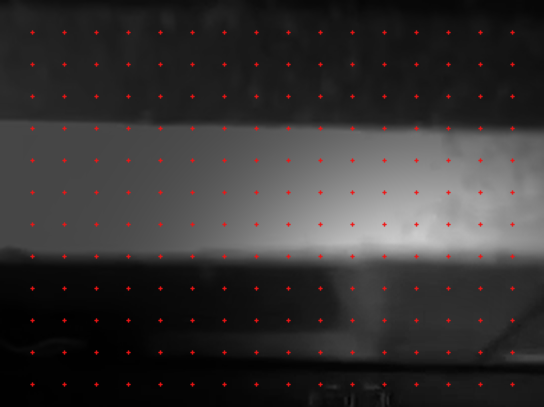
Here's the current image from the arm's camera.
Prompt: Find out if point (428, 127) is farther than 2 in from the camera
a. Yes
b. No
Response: b.

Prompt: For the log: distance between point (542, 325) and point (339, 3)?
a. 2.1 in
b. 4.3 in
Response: b.

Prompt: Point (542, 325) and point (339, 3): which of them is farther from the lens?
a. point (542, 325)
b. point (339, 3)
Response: a.

